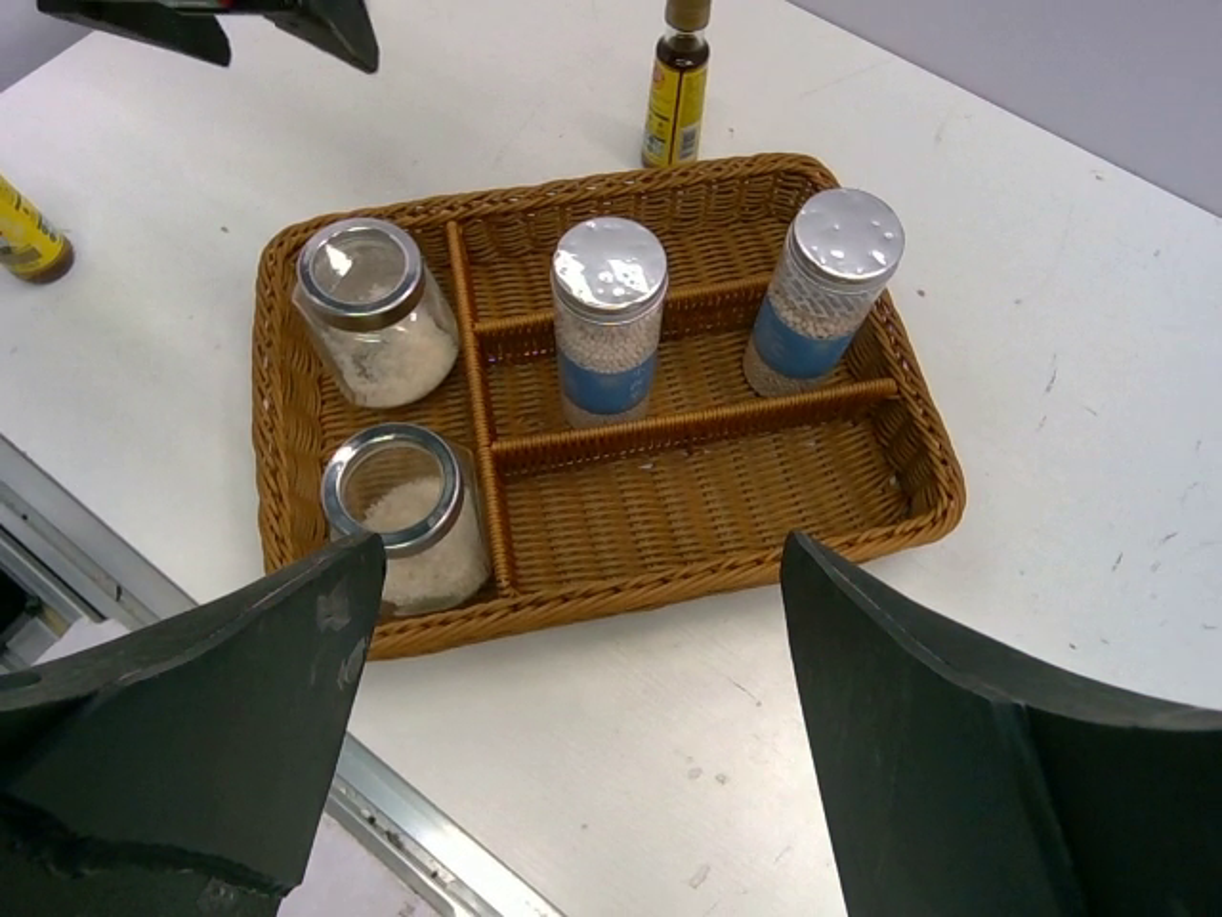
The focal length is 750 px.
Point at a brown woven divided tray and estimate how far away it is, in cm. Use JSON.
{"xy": [655, 511], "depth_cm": 47.9}
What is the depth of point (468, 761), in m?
0.425
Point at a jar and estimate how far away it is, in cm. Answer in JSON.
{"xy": [371, 300], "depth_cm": 41.1}
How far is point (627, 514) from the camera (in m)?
0.478
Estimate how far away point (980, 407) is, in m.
0.523
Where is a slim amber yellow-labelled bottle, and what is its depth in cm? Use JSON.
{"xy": [680, 62], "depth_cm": 50.0}
